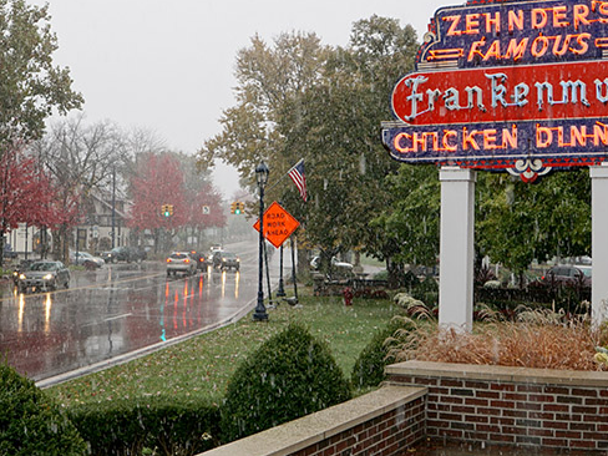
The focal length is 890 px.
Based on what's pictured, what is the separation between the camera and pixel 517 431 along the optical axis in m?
8.89

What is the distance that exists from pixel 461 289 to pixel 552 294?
16.0 metres

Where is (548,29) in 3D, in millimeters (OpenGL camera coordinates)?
(3448, 2829, -13096)

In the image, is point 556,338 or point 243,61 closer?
point 556,338

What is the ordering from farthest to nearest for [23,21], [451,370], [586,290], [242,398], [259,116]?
[259,116], [23,21], [586,290], [451,370], [242,398]

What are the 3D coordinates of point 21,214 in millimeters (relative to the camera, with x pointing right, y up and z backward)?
(-16089, 741, -49313)

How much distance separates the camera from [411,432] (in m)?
8.62

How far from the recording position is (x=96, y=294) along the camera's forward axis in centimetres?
3882

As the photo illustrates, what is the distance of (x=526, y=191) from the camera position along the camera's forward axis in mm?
22415

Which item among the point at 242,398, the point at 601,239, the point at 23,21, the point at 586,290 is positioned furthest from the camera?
the point at 23,21

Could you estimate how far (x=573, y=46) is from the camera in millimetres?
13010

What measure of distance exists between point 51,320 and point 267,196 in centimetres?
2800

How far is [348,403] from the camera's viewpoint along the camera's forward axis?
25.9 ft

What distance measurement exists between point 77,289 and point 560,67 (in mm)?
33050

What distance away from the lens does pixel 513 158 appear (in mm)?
13220

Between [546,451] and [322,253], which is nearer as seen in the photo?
[546,451]

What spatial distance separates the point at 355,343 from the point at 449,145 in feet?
26.9

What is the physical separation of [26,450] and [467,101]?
9982mm

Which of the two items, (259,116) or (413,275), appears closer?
(413,275)

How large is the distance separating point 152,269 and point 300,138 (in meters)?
35.6

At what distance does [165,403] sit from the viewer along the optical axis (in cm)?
788

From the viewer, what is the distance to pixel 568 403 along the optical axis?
880 centimetres

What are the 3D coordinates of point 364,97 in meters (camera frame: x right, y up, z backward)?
(2.40, 5.29, -36.53)
